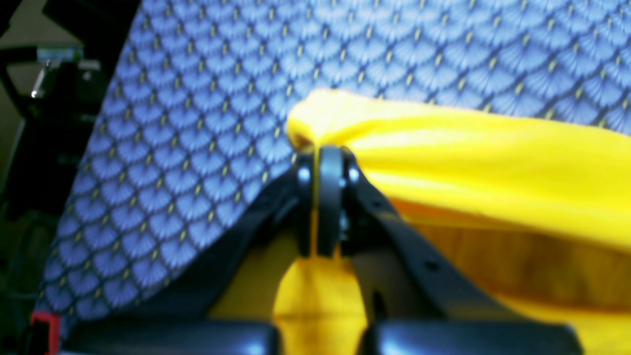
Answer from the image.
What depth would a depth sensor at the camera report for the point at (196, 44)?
10.5 inches
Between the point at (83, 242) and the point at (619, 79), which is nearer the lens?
the point at (619, 79)
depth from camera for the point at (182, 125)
9.7 inches
